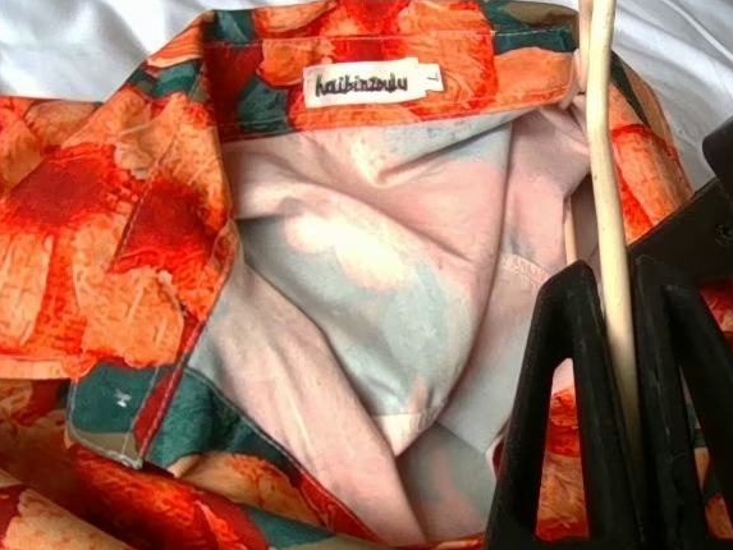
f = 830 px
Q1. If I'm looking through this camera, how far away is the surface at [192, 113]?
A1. ~0.288 m

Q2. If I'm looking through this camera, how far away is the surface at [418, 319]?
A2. ~0.280 m

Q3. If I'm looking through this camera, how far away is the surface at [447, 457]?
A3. ~0.283 m

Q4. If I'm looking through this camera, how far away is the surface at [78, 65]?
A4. ~0.359 m

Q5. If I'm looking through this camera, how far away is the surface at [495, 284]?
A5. ~0.299 m

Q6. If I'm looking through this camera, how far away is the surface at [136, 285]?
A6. ~0.260 m

